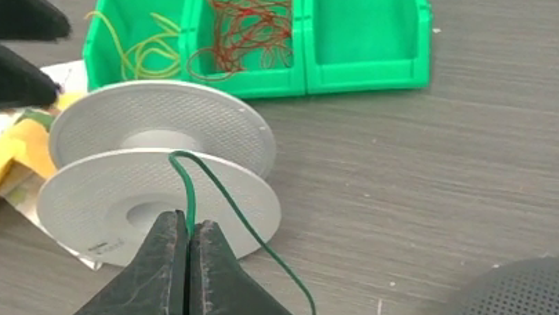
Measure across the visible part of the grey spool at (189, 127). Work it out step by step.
Actual size ≈ 17.8 cm
Edges: (55, 122), (271, 131)
Size in pixels = √((271 − 55)² + (131 − 122)²) = 216 px
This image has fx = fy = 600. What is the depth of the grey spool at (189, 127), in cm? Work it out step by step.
Depth = focal length × actual size / size in pixels = 600 × 17.8 / 216 = 49.4 cm
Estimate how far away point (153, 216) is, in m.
0.498
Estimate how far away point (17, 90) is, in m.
0.270
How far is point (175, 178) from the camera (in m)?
0.440
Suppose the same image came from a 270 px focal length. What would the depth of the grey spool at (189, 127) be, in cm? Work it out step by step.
Depth = focal length × actual size / size in pixels = 270 × 17.8 / 216 = 22.2 cm
